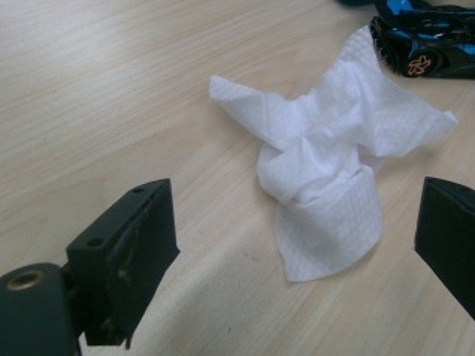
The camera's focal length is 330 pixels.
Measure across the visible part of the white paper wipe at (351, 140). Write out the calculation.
Actual size ≈ 9.7 cm
Endpoints: (260, 180), (432, 107)
Apparent size = √((432 − 260)² + (180 − 107)²) = 187 px
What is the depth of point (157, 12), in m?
0.241
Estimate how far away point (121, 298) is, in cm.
6.8
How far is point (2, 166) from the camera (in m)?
0.153
